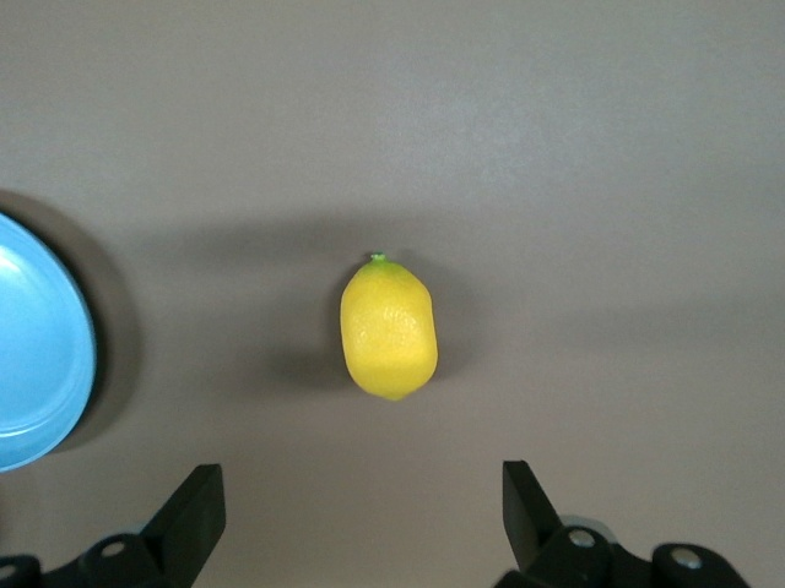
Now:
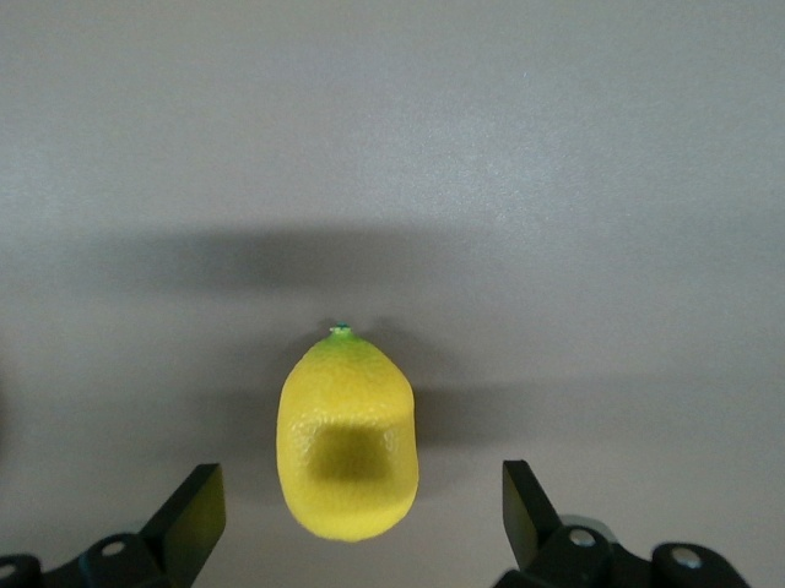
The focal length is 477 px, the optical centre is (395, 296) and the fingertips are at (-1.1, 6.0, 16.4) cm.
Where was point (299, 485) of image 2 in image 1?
[360, 355]
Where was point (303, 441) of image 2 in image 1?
[361, 326]
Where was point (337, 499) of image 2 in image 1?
[386, 363]
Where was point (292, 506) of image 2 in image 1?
[354, 372]
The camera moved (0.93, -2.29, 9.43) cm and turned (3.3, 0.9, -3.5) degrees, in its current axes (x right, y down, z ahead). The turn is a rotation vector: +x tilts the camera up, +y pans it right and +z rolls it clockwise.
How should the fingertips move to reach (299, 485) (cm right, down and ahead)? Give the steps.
Same point in image 1: (360, 355)
Lens distortion: small
Corrected for the turn = (360, 355) rotated by (-3.3, -0.9, 3.5) degrees = (348, 381)
Disparity in y = 381 - 485 = -104 px
Pixels from centre = 381 - 296 = 85 px
Depth = (focal length * move down - pixels from centre * move ahead) / disparity = (477 * (-2.29) - 85 * 9.43) / (-104) = (-1092.33 - 801.55) / (-104) = -1893.88 / (-104) = 18.2 cm
Right of the camera = (x - centre x) * depth / focal length = (299 - 395) * 18.2 / 477 = -3.7 cm
Down from the camera = (y - centre y) * depth / focal length = (485 - 296) * 18.2 / 477 = 7.2 cm
Offset = (right, down, depth) - fingertips = (-3.7, 7.2, 18.2) - (-1.1, 6.0, 16.4) = (-2.6, 1.2, 1.8) cm
Would the fingertips close on that exact spot? no
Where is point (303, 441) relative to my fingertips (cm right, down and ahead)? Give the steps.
Same point in image 1: (361, 326)
Lens distortion: small
Corrected for the turn = (361, 326) rotated by (-3.3, -0.9, 3.5) degrees = (351, 351)
Disparity in y = 351 - 441 = -90 px
Pixels from centre = 351 - 296 = 55 px
Depth = (focal length * move down - pixels from centre * move ahead) / disparity = (477 * (-2.29) - 55 * 9.43) / (-90) = (-1092.33 - 518.65) / (-90) = -1610.98 / (-90) = 17.9 cm
Right of the camera = (x - centre x) * depth / focal length = (303 - 395) * 17.9 / 477 = -3.5 cm
Down from the camera = (y - centre y) * depth / focal length = (441 - 296) * 17.9 / 477 = 5.4 cm
Offset = (right, down, depth) - fingertips = (-3.5, 5.4, 17.9) - (-1.1, 6.0, 16.4) = (-2.4, -0.6, 1.5) cm
Would the fingertips close on that exact spot? no
